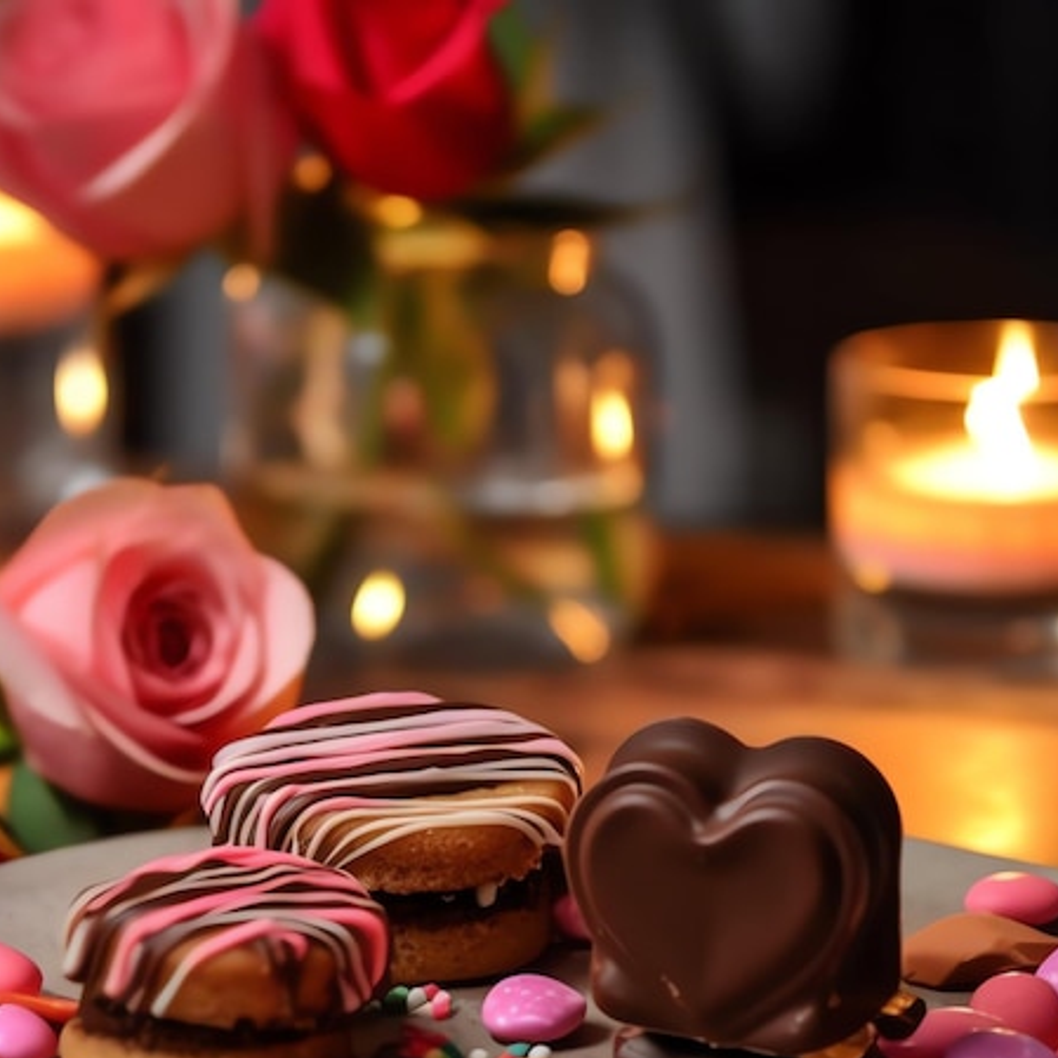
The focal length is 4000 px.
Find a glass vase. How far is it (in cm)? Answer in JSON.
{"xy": [448, 448], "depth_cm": 71.7}
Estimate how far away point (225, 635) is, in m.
0.60
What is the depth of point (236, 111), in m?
0.66
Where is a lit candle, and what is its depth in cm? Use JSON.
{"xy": [997, 496], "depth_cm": 72.3}
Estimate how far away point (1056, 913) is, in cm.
56.9
